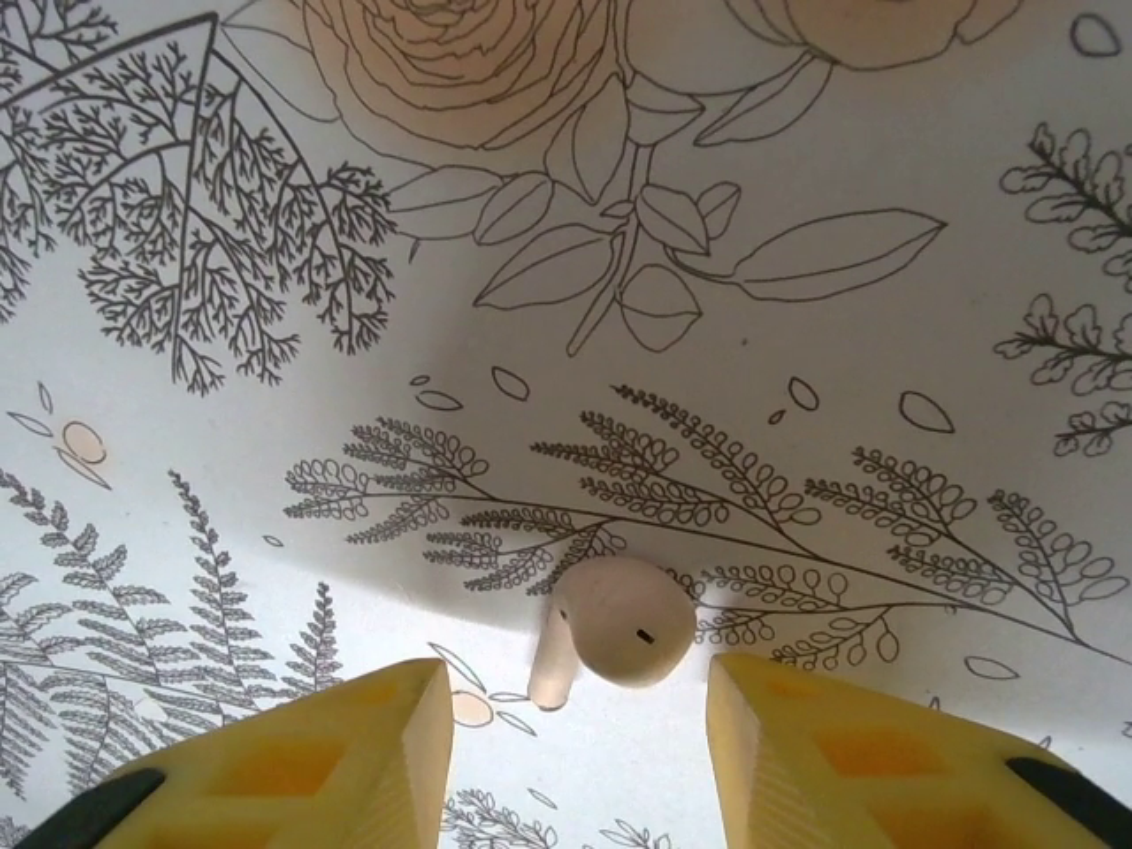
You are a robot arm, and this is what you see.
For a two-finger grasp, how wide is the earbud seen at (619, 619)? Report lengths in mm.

About 16 mm

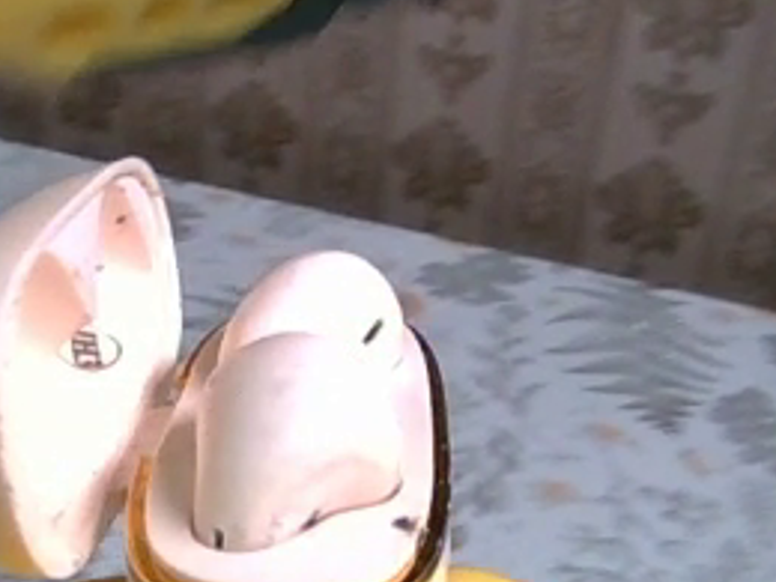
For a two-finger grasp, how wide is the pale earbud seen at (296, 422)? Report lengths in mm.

About 14 mm

